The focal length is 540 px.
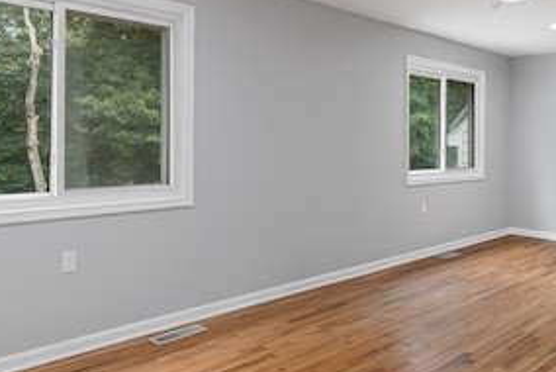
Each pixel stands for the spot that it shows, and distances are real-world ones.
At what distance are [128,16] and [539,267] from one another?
446cm

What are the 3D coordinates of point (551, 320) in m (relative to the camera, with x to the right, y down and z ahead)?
(1.98, 0.96, 3.74)

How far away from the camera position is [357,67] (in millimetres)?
5049

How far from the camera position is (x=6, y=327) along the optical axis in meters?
3.24

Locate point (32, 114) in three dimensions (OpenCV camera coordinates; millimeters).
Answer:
(-1414, -438, 3403)

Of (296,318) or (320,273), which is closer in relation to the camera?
(296,318)

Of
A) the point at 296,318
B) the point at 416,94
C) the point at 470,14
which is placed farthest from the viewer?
the point at 416,94

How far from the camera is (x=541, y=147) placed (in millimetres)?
6779

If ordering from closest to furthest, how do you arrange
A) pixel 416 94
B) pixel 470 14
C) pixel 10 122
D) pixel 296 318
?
pixel 10 122, pixel 296 318, pixel 470 14, pixel 416 94

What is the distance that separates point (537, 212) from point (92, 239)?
5697 millimetres

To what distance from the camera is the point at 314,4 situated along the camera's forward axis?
15.2 ft

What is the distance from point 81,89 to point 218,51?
0.98 m

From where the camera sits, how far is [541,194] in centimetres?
683

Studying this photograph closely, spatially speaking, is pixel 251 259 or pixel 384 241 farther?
pixel 384 241

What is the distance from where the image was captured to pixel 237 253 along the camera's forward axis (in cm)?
424

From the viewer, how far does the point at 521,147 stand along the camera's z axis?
6.99 metres

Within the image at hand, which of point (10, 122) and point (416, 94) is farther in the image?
point (416, 94)

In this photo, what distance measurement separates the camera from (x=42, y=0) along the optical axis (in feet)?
10.9

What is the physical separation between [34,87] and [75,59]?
30cm

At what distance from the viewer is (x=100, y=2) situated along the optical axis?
351 centimetres

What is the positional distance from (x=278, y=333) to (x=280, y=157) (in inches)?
56.5

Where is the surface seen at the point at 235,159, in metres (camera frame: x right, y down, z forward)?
(-0.29, -0.21, 4.18)

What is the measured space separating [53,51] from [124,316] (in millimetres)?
1689
